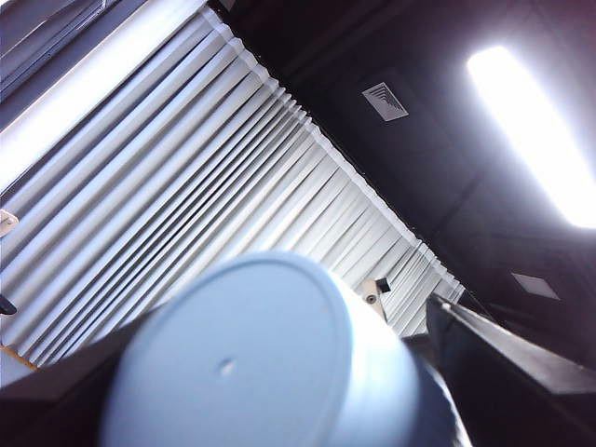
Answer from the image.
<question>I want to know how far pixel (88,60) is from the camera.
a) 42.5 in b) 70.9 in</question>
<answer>b) 70.9 in</answer>
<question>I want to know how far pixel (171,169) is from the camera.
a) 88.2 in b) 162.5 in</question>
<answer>a) 88.2 in</answer>
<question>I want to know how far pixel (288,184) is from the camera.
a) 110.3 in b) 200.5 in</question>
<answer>a) 110.3 in</answer>
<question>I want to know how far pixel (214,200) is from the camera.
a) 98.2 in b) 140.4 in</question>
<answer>a) 98.2 in</answer>
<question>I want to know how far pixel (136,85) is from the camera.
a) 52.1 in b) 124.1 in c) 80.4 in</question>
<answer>c) 80.4 in</answer>
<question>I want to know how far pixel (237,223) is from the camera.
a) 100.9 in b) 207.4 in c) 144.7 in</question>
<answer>a) 100.9 in</answer>
